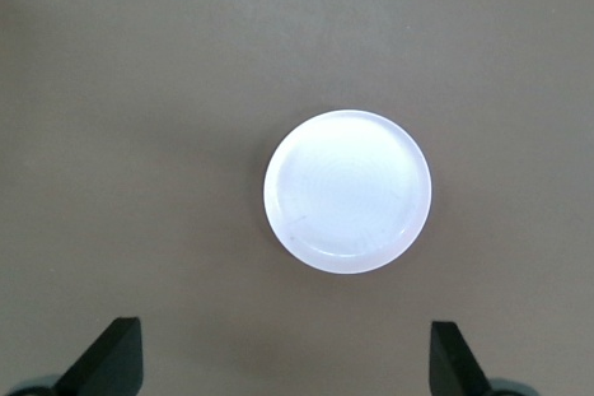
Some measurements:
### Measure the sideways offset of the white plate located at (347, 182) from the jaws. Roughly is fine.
About 0.04 meters to the right.

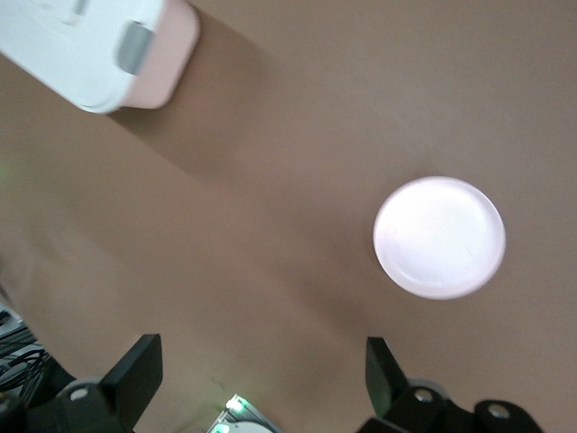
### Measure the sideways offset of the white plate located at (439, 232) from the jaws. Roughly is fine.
About 0.24 meters to the right.

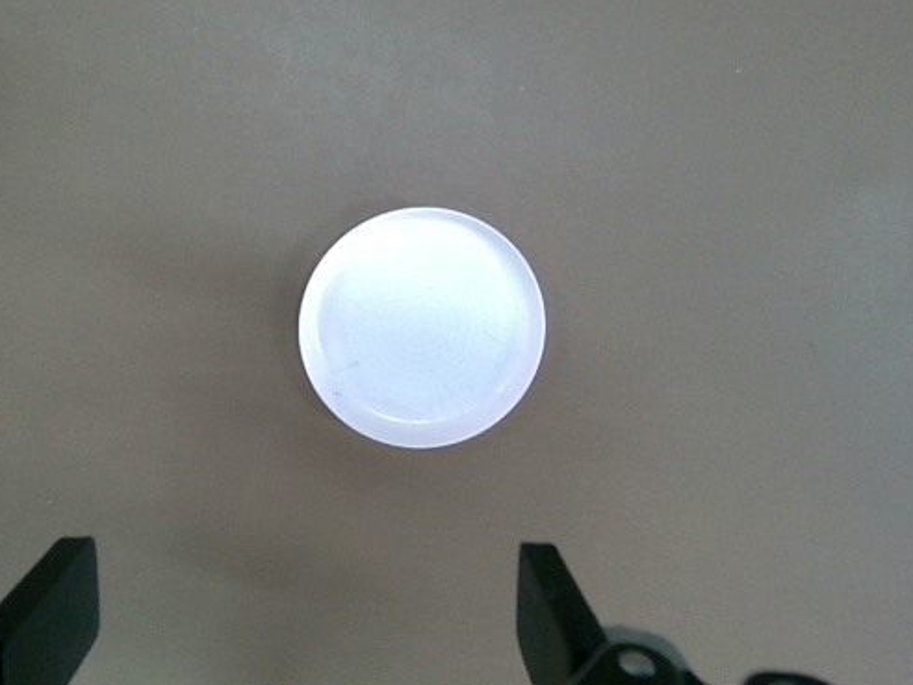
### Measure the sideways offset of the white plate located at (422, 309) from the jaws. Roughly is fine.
About 0.06 meters to the right.

